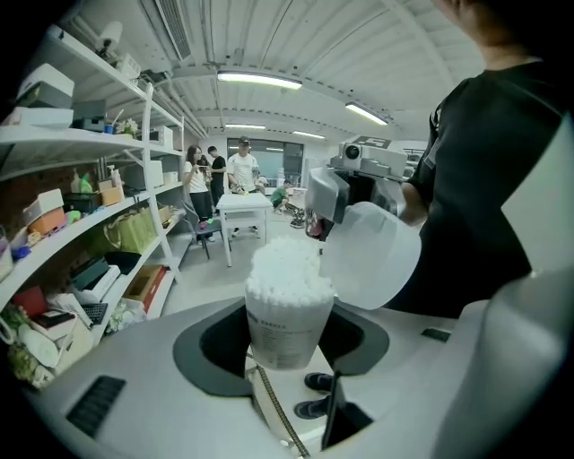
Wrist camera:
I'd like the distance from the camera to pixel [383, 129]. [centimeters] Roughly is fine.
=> 305
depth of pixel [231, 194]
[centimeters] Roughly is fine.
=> 185
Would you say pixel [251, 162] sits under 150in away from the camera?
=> yep
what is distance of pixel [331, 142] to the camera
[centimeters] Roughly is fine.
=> 526
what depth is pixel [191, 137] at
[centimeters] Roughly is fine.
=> 325
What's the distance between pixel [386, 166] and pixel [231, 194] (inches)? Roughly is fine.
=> 78
